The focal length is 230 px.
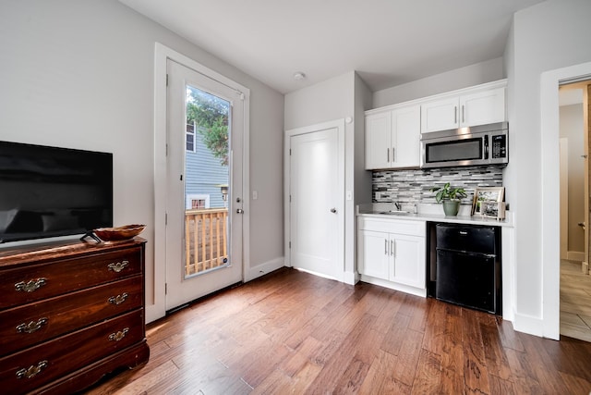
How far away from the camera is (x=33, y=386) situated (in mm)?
1174

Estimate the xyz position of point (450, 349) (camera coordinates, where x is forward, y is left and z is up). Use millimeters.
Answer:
(1723, -1162, -1138)

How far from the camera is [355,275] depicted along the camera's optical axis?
2.99 metres

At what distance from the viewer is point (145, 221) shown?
205cm

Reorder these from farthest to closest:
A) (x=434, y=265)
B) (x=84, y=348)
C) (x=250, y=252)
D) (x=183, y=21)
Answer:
(x=250, y=252)
(x=434, y=265)
(x=183, y=21)
(x=84, y=348)

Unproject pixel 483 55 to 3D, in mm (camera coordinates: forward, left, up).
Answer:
(2637, -2161, 1625)

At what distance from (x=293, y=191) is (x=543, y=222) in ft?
8.81

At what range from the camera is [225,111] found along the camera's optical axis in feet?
9.10

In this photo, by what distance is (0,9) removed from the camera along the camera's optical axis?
141 cm

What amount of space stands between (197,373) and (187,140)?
2.01 m

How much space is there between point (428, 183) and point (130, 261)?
333 cm

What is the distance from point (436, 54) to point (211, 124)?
8.80ft

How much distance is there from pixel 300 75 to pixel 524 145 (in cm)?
248

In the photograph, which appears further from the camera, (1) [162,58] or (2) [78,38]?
(1) [162,58]

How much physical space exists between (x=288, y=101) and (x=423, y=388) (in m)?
3.60

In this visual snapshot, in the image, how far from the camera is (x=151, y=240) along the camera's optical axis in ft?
6.88

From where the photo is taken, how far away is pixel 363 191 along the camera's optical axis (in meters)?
3.21

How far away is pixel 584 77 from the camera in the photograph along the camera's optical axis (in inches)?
69.8

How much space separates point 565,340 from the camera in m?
1.80

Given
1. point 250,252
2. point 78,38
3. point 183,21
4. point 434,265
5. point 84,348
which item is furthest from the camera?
point 250,252

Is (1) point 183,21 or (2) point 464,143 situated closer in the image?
(1) point 183,21

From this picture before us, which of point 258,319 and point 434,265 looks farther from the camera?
point 434,265

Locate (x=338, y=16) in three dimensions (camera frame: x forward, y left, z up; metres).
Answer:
(2.04, -0.38, 1.61)
